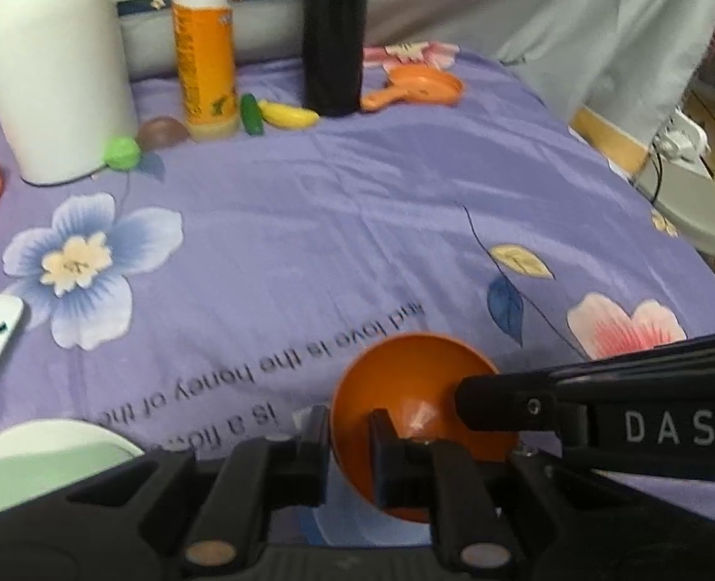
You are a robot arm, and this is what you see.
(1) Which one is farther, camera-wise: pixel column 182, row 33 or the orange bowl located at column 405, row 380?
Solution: pixel column 182, row 33
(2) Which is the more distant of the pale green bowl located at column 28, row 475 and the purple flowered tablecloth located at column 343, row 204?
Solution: the purple flowered tablecloth
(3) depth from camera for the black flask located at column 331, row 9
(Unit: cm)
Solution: 39.1 centimeters
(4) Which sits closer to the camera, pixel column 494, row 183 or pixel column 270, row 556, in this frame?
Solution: pixel column 270, row 556
